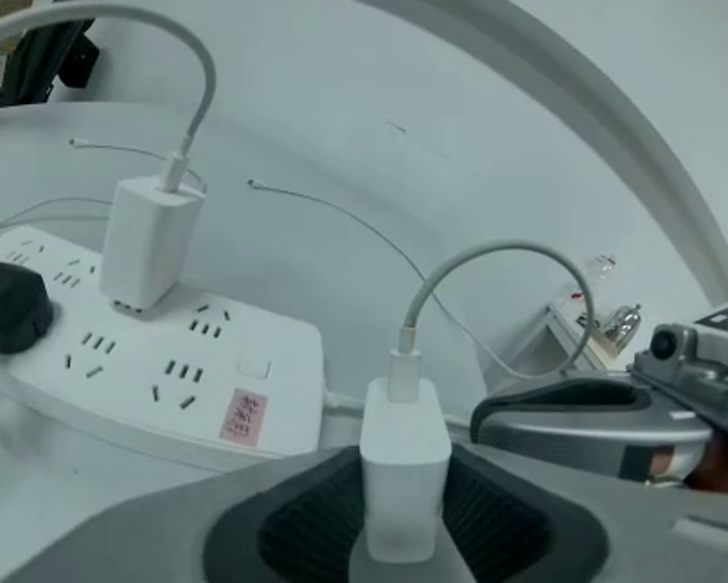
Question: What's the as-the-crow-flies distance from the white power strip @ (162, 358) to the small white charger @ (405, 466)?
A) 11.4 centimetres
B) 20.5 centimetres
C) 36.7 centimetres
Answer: A)

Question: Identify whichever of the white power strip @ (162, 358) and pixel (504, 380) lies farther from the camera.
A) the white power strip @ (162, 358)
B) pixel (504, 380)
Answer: B)

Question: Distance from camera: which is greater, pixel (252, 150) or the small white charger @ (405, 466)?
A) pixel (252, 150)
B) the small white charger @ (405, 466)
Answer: A)

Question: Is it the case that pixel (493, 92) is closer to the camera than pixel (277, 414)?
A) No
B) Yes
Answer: A)

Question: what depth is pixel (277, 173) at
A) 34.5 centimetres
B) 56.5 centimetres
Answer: B)

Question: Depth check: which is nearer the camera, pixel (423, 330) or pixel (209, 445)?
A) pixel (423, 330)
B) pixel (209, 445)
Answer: B)

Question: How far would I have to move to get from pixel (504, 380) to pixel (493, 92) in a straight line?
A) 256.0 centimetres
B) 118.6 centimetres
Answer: B)

